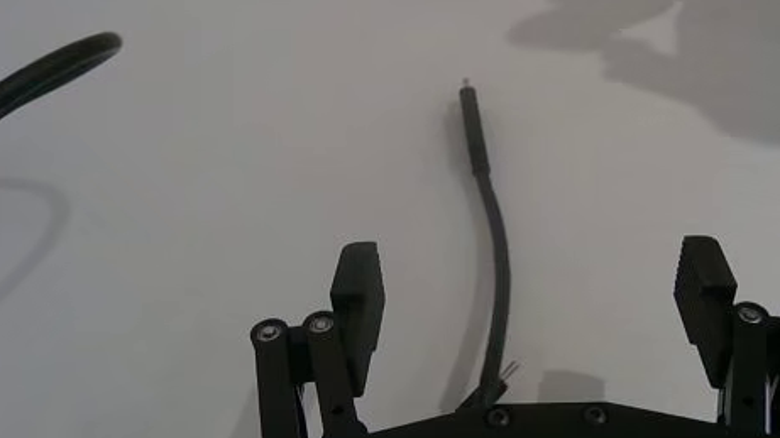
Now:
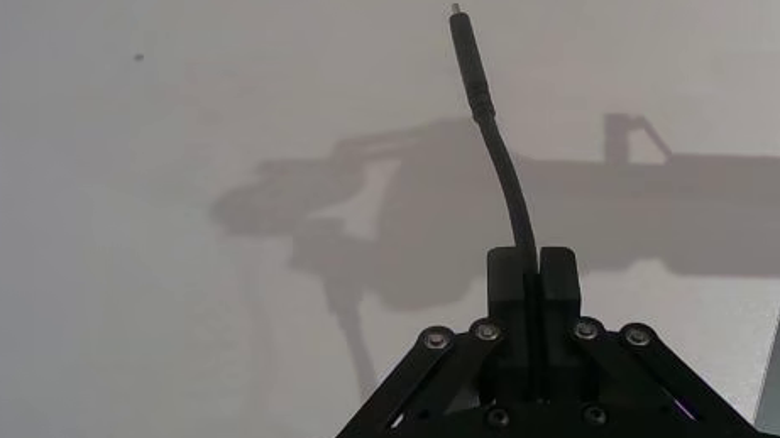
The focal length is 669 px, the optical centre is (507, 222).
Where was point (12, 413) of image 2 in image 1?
[205, 252]
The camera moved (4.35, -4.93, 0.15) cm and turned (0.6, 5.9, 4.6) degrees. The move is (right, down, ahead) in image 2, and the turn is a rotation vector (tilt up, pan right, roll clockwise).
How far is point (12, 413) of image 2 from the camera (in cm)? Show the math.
In image 1: (205, 252)
Lens distortion: small
Corrected for the turn = (205, 252) rotated by (-0.6, -5.9, -4.6) degrees = (121, 289)
Parallax in y = 289 − 413 = -124 px
Pixels from centre = 289 − 222 = 67 px
Depth = (focal length × move down − pixels from centre × move ahead) / parallax = (669 × (-4.93) − 67 × 0.15) / (-124) = (-3298.17 − 10.05) / (-124) = -3308.22 / (-124) = 26.7 cm
